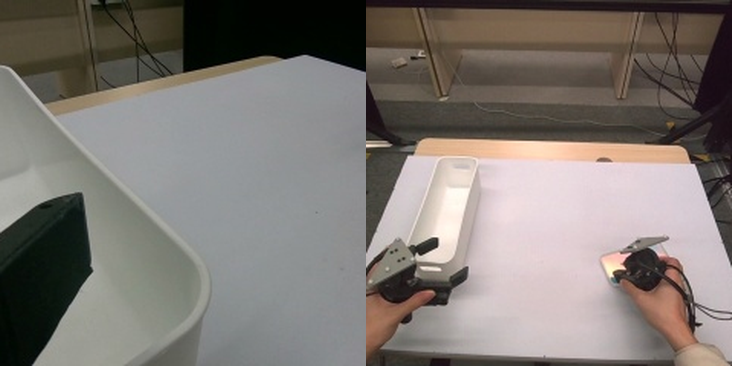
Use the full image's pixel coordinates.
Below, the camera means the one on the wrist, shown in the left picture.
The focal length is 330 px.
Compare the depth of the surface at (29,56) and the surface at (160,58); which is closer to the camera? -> The surface at (29,56)
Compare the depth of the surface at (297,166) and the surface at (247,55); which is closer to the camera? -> The surface at (297,166)
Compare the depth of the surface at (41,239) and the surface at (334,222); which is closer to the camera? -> The surface at (41,239)
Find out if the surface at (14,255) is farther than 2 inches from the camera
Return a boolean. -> True
